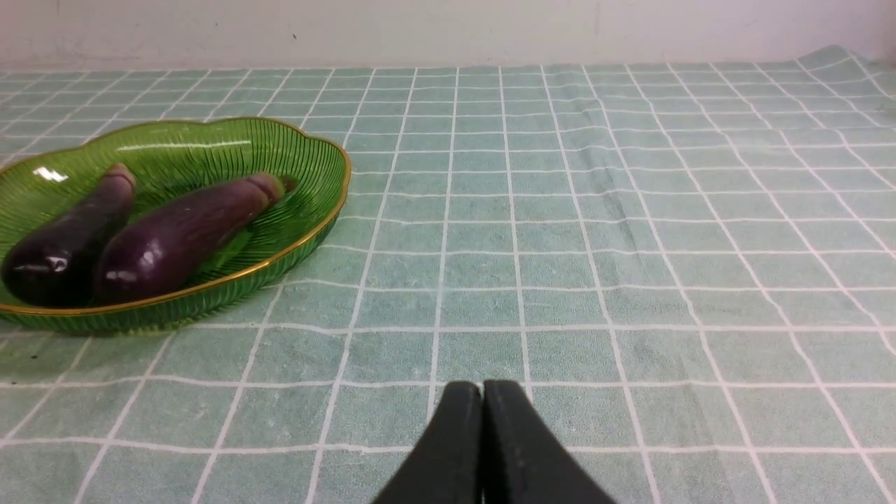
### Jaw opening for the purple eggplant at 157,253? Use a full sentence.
From the image, the width of the purple eggplant at 157,253 is estimated at 4.1 cm.

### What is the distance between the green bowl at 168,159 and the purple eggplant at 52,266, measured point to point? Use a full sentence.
The Euclidean distance from the green bowl at 168,159 to the purple eggplant at 52,266 measures 17.6 cm.

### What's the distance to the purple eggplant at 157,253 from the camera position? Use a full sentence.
Measured from the camera, the purple eggplant at 157,253 is 35.3 cm away.

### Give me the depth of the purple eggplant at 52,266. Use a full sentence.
The image puts the purple eggplant at 52,266 at a depth of 34.7 cm.

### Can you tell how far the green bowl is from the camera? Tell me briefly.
The green bowl sits 50.2 cm from the camera.

